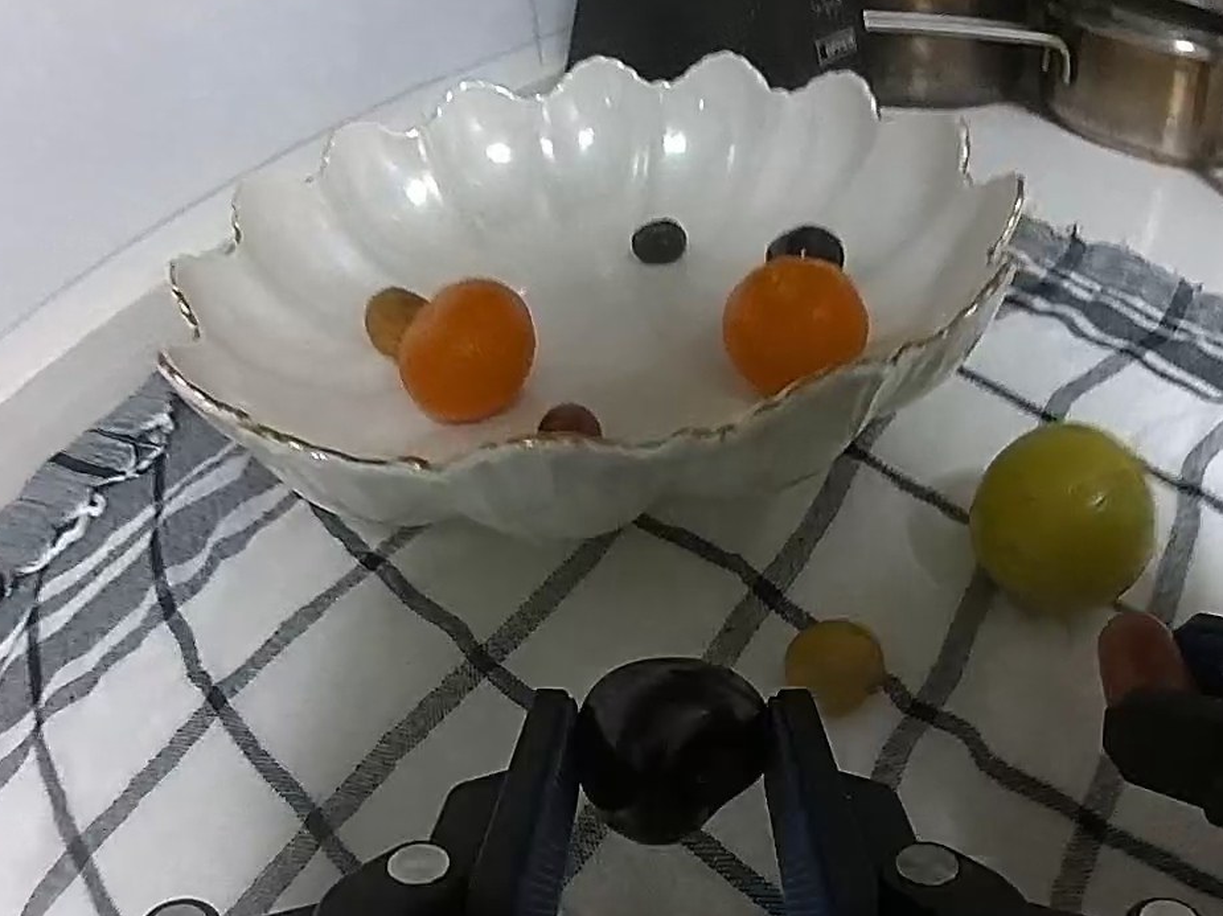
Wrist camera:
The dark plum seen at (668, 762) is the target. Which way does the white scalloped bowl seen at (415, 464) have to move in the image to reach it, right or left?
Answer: right
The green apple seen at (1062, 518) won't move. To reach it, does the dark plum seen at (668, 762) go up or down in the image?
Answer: up
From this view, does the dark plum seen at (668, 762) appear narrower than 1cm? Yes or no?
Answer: No.
